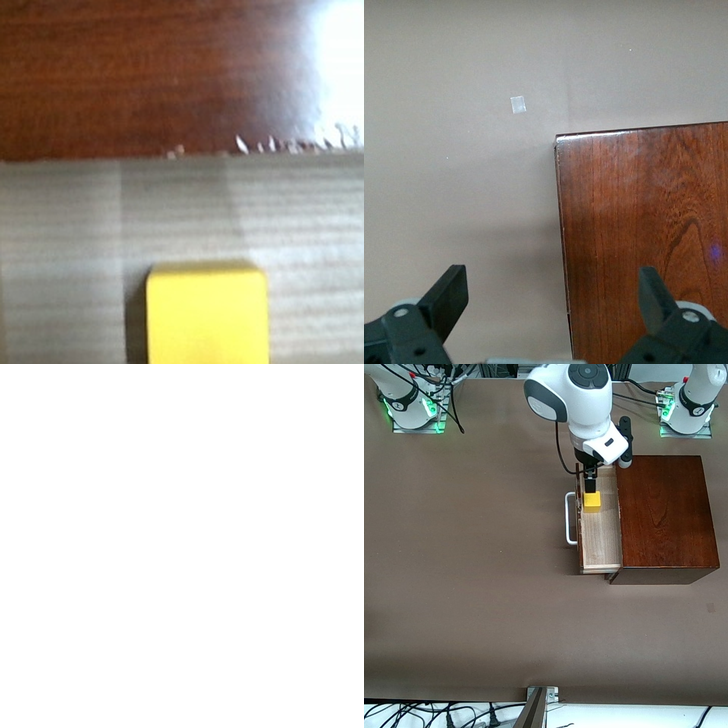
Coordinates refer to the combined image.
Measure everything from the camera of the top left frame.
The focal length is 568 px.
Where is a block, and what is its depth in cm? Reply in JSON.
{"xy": [209, 326], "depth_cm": 23.0}
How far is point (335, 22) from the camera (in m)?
0.193
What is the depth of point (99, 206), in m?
0.277
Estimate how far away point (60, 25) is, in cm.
19.2
